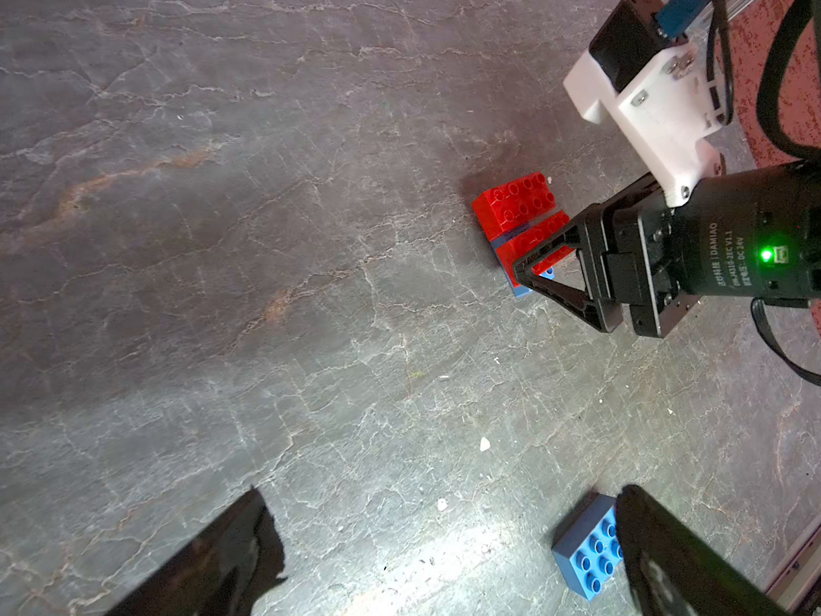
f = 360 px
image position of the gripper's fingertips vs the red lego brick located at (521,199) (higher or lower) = lower
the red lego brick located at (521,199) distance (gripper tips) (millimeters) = 231
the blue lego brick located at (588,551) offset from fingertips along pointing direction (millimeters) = 92
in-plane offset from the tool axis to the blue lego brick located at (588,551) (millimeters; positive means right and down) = (106, 178)
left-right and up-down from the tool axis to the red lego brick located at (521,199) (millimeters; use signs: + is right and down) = (62, -30)
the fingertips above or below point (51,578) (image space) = above
